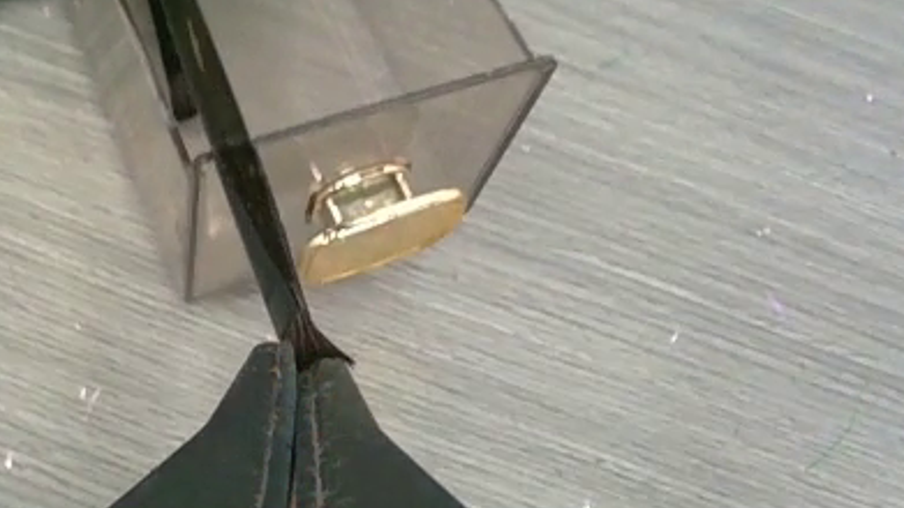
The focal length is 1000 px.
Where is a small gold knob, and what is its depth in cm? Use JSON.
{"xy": [387, 225], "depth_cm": 21.1}
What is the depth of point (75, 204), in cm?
25.4
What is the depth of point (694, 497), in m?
0.25
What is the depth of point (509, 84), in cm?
20.9
